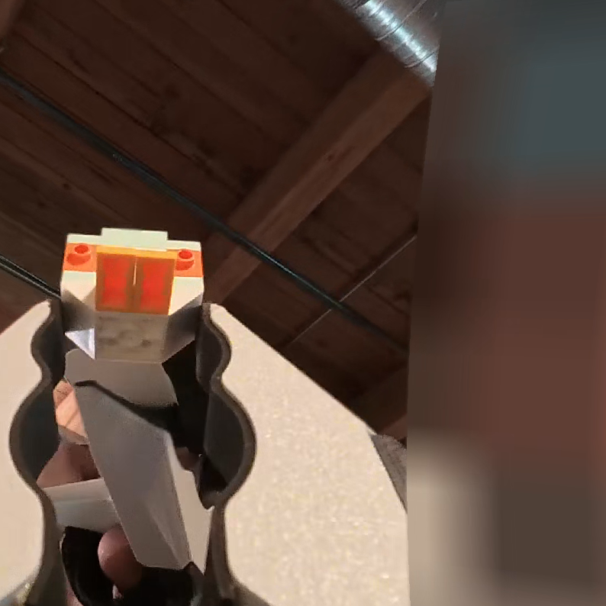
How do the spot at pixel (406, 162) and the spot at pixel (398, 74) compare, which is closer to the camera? the spot at pixel (398, 74)
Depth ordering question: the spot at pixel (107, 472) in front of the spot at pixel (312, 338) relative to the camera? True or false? true
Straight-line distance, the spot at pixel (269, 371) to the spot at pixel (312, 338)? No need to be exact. about 312 cm
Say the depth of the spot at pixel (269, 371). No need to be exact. about 11 cm
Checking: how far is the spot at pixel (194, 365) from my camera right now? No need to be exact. about 20 cm
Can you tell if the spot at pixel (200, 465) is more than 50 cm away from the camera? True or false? false
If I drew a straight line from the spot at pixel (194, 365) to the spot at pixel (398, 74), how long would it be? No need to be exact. about 216 cm
